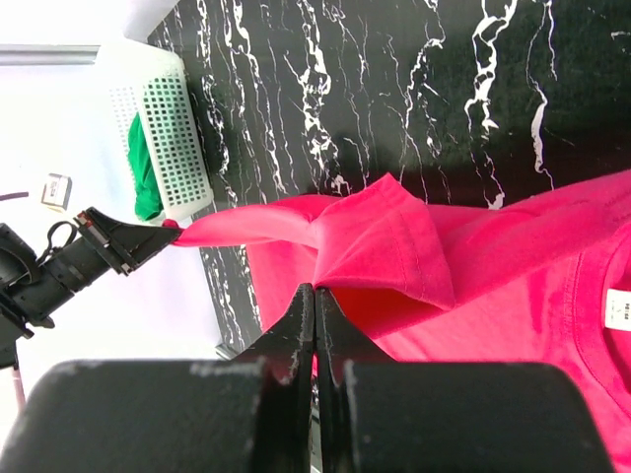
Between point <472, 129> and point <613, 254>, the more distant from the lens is point <472, 129>.
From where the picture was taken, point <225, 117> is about 24.8 in away.
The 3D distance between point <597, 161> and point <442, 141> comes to 4.7 in.
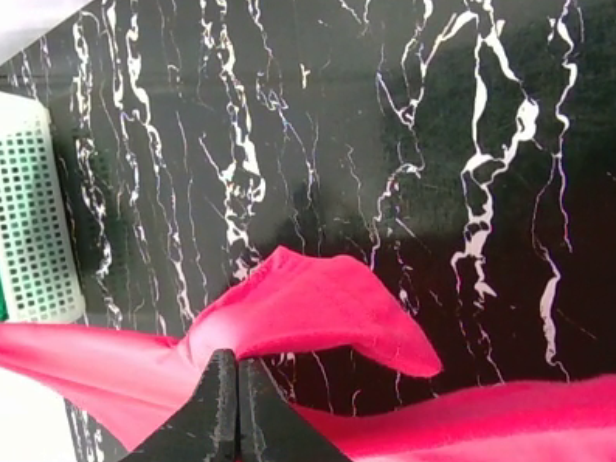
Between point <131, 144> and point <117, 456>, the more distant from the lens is point <117, 456>.
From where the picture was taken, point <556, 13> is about 12.2 in away.
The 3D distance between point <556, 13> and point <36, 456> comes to 37.3 in.
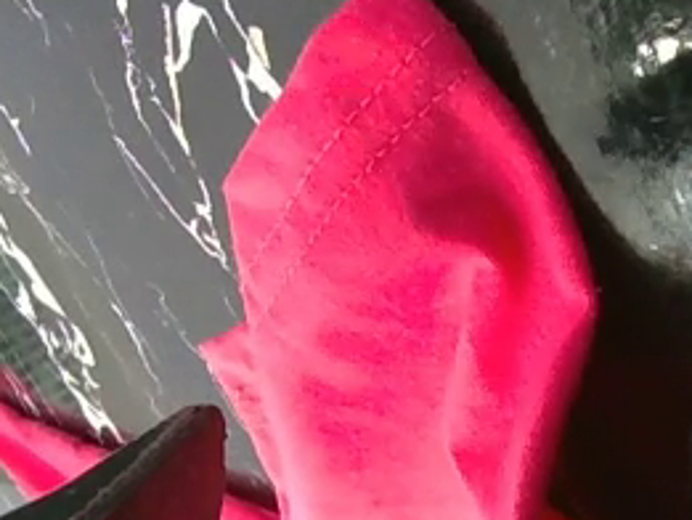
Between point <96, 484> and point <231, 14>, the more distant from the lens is point <231, 14>.
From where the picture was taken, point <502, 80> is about 5.5 in away.
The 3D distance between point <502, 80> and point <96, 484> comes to 2.9 in.
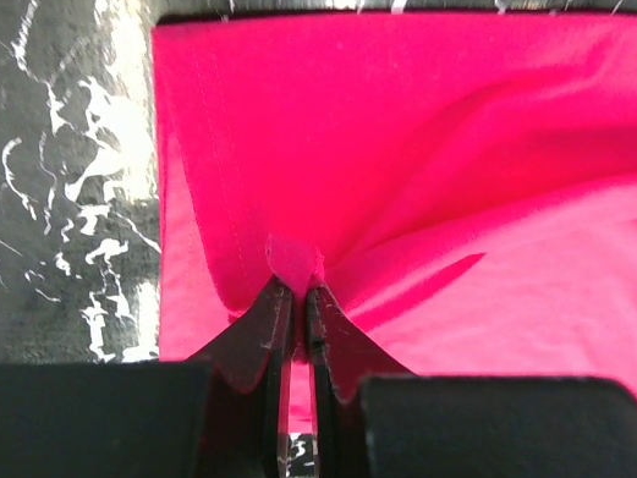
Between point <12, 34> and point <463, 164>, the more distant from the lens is point <463, 164>.
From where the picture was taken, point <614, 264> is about 11.4 in away.
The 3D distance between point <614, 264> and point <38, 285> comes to 12.8 in.
